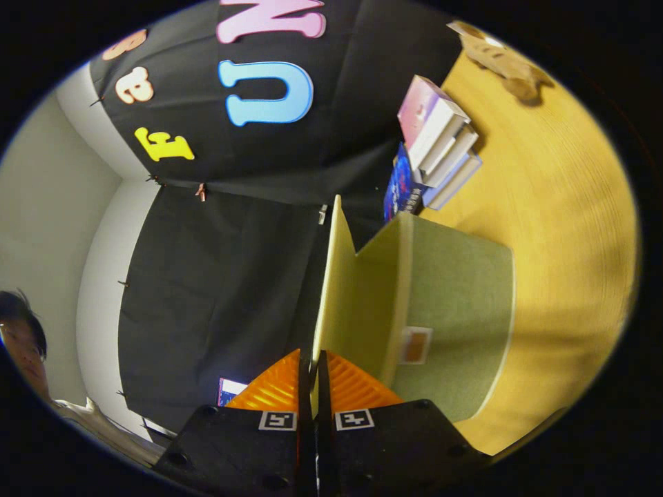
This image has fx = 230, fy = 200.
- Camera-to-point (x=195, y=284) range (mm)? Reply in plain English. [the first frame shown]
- Measured from the camera, point (x=195, y=284) is 1072mm away.
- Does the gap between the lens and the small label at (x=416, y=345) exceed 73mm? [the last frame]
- Yes.
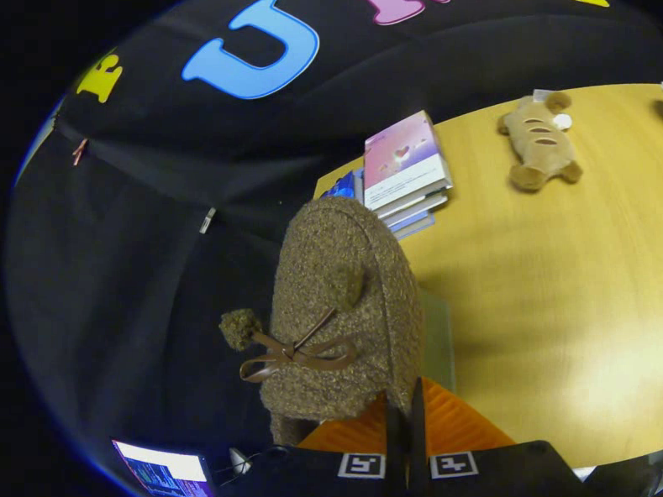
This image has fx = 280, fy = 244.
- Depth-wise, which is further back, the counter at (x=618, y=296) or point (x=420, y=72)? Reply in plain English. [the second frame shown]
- Ranking the counter at (x=618, y=296) and point (x=420, y=72) by depth, the farther comes out as point (x=420, y=72).
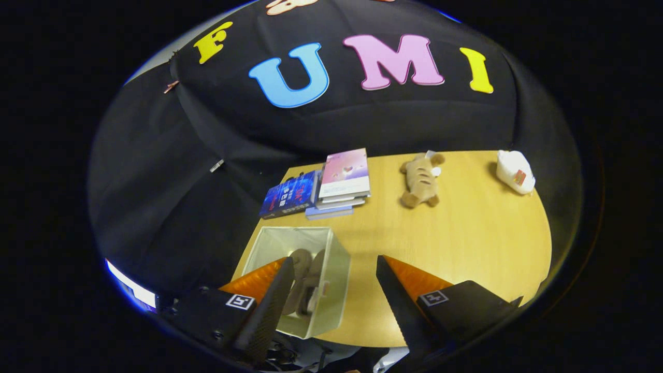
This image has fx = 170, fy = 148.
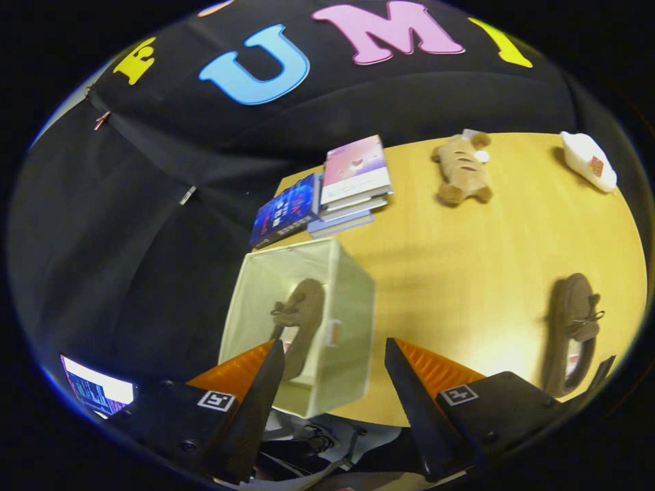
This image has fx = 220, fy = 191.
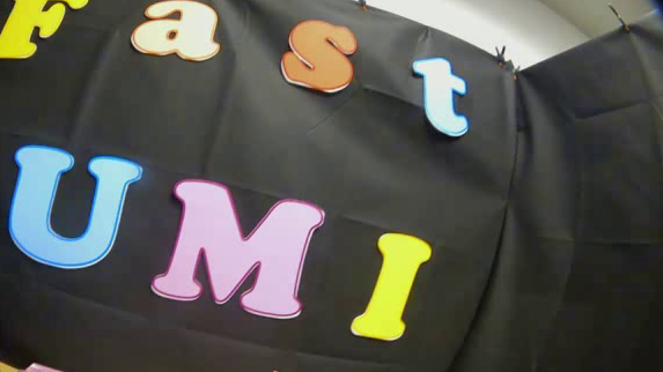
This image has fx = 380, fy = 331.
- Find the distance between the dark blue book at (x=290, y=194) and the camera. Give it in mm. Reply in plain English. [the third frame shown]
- The depth of the dark blue book at (x=290, y=194) is 648mm.
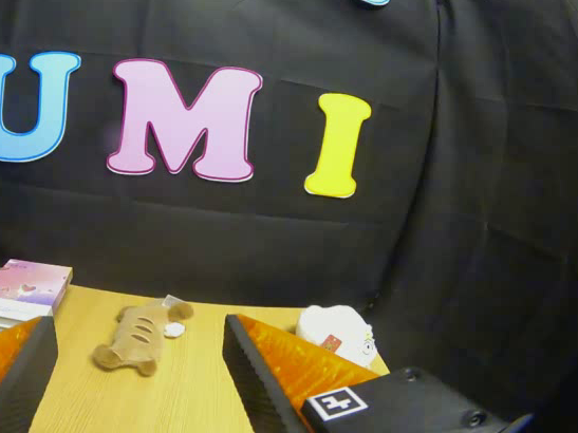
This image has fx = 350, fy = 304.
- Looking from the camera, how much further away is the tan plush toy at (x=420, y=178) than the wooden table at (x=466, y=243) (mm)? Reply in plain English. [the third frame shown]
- From the viewpoint, the tan plush toy at (x=420, y=178) is farther than the wooden table at (x=466, y=243) by approximately 150mm.
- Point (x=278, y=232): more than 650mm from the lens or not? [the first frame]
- Yes.
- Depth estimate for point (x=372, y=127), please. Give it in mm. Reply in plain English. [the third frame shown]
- The picture puts point (x=372, y=127) at a depth of 690mm.
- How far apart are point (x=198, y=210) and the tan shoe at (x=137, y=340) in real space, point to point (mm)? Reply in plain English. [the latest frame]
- As the crow flies, point (x=198, y=210) to the tan shoe at (x=137, y=340) is 418mm.
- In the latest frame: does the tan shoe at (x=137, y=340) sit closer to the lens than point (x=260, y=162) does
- Yes.
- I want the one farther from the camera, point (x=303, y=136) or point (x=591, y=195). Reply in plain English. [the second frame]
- Given point (x=303, y=136) and point (x=591, y=195), the farther one from the lens is point (x=303, y=136).
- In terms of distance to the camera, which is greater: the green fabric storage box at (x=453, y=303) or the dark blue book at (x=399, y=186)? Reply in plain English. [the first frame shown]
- Looking at the green fabric storage box at (x=453, y=303) and the dark blue book at (x=399, y=186), the one further back is the dark blue book.
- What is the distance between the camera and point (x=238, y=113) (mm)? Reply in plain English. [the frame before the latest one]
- Point (x=238, y=113) has a depth from the camera of 907mm.
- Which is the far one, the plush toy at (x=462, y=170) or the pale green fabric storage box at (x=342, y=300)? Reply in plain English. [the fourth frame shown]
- Of the plush toy at (x=462, y=170) and the pale green fabric storage box at (x=342, y=300), the one sitting further away is the plush toy.
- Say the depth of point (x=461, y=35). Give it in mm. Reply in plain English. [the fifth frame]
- The distance from the camera to point (x=461, y=35) is 1293mm.
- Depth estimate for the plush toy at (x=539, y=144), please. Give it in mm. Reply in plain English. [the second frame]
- The range from the camera to the plush toy at (x=539, y=144) is 309mm.
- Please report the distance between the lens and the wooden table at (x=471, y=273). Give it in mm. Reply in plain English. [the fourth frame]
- Looking through the camera, the wooden table at (x=471, y=273) is about 337mm away.
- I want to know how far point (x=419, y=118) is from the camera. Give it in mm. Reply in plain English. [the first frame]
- From the lens, point (x=419, y=118) is about 350mm away.
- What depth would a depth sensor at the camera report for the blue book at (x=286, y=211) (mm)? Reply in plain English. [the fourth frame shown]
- Measured from the camera, the blue book at (x=286, y=211) is 619mm away.
